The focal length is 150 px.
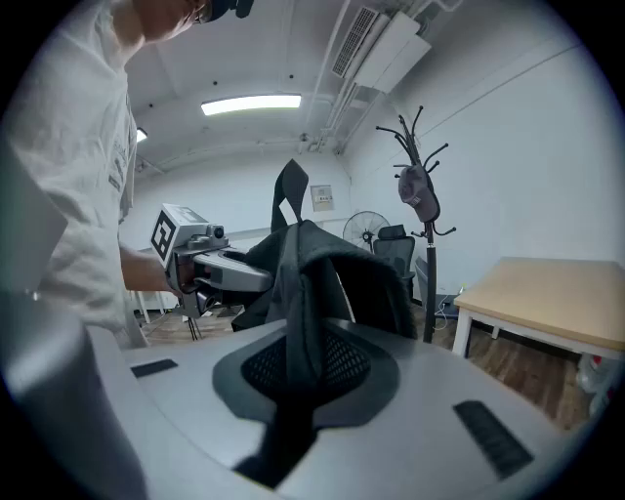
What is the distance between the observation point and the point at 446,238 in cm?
129.2

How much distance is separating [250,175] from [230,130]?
92.0 centimetres

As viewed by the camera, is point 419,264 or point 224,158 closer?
point 419,264

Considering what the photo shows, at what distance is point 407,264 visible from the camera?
1467 mm

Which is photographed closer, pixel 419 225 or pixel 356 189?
pixel 419 225

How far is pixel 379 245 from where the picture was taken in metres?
1.84

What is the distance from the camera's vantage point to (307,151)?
2.89 meters

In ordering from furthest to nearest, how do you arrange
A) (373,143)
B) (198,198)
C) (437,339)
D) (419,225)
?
1. (198,198)
2. (373,143)
3. (419,225)
4. (437,339)

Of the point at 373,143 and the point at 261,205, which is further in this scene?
the point at 261,205

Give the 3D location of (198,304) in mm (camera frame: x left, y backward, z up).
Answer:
(158, -164, -77)

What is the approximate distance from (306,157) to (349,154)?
3.046 feet

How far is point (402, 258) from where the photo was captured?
1.53 m

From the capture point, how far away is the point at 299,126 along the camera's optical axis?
2.20 meters

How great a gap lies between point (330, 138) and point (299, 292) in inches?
132.12

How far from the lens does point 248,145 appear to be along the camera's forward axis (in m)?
2.41

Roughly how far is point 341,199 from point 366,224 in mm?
1059

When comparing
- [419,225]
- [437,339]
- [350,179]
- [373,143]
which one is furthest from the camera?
[350,179]

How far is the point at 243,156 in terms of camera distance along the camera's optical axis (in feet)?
8.44

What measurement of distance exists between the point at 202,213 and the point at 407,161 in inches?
139.83

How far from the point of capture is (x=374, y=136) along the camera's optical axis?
6.559ft

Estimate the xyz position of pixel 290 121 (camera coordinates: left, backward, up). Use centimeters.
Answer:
(41.0, -205.9, 216.8)

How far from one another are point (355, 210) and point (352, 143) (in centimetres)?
142.9

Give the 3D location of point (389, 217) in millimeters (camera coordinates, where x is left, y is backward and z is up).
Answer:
(-1166, -2132, 475)
